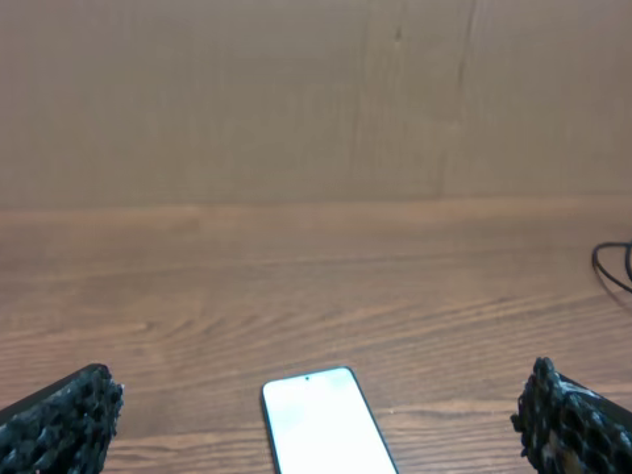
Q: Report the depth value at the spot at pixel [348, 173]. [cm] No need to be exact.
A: 63 cm
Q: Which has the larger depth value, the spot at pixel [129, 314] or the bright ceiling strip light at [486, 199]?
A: not in view
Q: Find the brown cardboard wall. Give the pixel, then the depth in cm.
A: [298, 91], 57 cm
